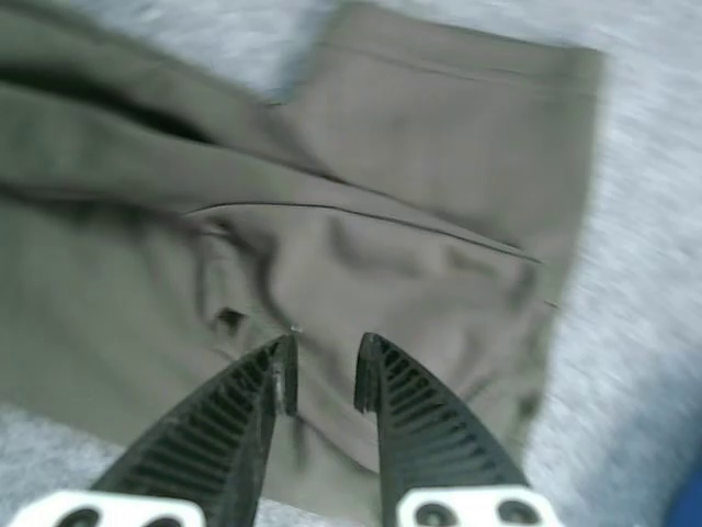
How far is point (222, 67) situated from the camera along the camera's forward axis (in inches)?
7.60

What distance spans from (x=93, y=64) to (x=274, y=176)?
78 millimetres

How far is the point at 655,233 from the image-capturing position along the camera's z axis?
210 mm

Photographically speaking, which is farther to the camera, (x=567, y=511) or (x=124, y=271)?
(x=567, y=511)

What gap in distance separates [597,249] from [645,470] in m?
0.100

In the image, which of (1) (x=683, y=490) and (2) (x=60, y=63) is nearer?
(2) (x=60, y=63)

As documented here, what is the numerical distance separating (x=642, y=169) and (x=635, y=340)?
7.2cm

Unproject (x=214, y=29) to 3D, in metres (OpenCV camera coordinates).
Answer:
(-0.049, -0.087, 0.192)

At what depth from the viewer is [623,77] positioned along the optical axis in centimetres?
20.5

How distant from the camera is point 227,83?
193 millimetres

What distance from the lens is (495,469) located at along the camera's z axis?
83 millimetres

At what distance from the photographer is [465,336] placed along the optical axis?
0.663ft

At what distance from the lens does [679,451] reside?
0.218 meters

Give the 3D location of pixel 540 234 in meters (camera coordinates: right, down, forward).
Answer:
(0.082, -0.009, 0.206)

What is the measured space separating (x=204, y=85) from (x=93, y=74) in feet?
0.134

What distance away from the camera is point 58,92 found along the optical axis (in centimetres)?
19.0

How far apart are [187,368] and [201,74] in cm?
11.2

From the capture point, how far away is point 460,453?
0.284 ft

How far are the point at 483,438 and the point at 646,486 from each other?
0.180 meters

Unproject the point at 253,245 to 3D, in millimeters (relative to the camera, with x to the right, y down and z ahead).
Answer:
(-33, -4, 186)

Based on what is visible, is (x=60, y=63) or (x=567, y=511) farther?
(x=567, y=511)
